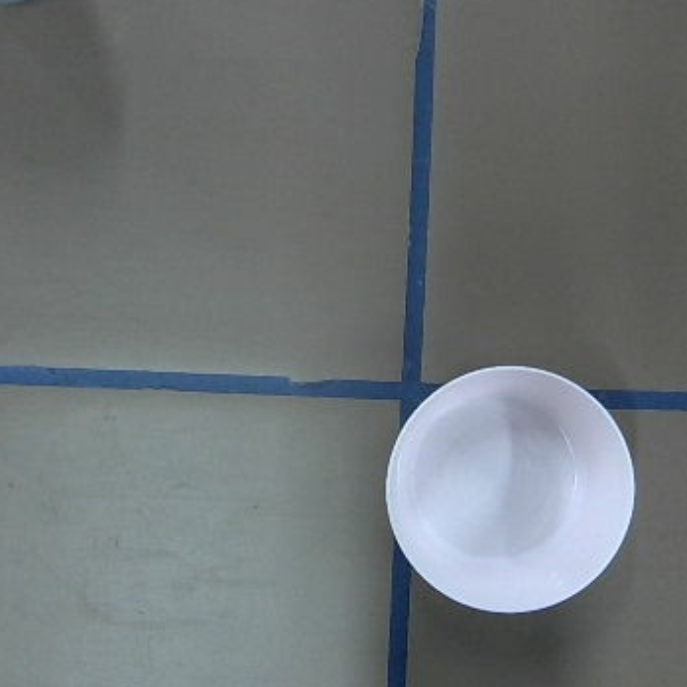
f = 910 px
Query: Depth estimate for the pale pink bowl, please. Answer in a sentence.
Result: It's about 47.4 cm away.
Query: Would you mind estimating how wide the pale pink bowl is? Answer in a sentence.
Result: I'd put it at 11.8 cm.
